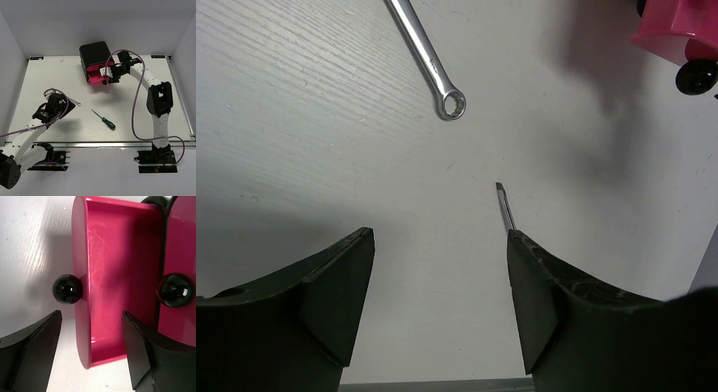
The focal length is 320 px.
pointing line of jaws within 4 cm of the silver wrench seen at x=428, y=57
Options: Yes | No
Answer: Yes
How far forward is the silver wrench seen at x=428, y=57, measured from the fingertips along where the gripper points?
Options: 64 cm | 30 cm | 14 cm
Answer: 14 cm
